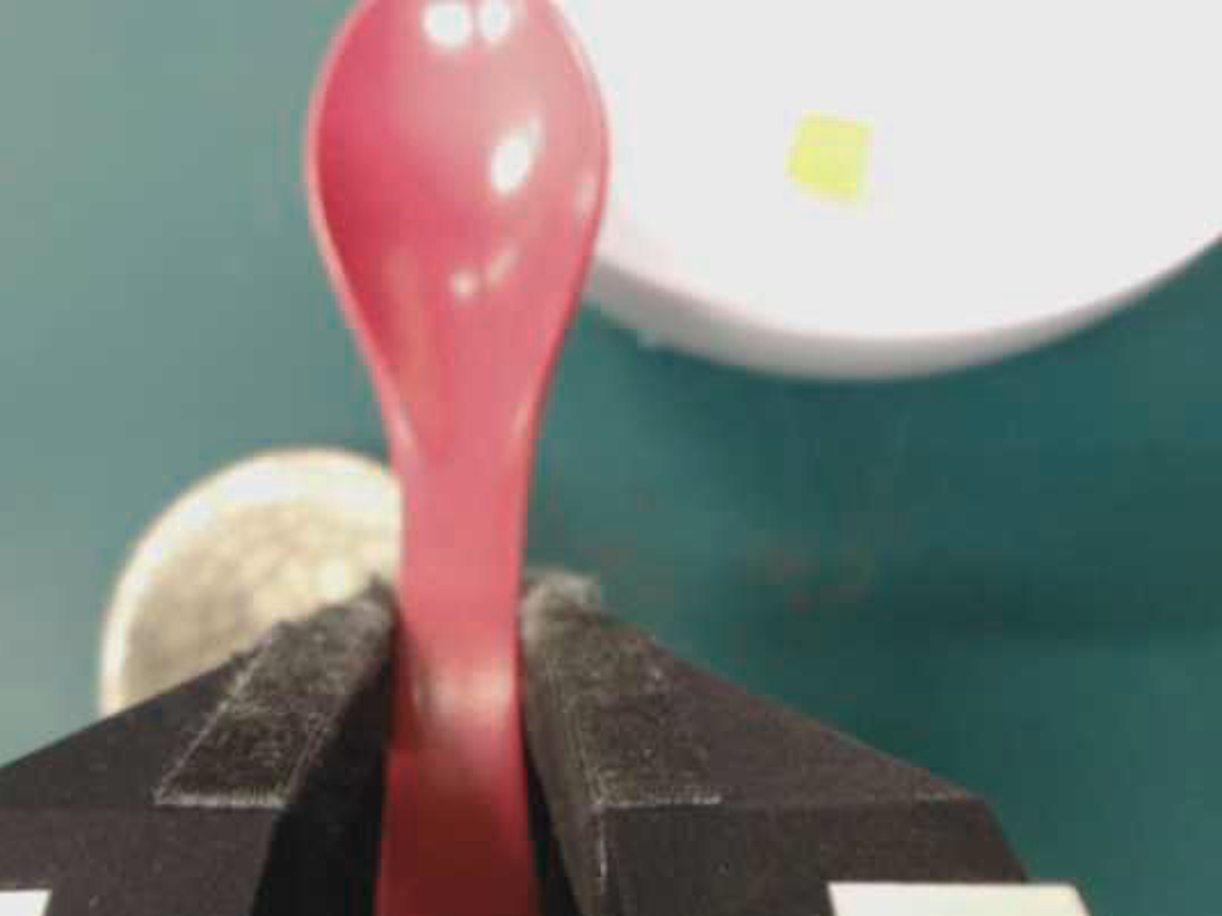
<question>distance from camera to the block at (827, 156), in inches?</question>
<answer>10.8 in.</answer>
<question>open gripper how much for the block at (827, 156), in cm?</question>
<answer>1.4 cm.</answer>
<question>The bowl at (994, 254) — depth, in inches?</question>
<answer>10.6 in.</answer>
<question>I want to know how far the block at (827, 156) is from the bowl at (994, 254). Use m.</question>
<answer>0.035 m.</answer>
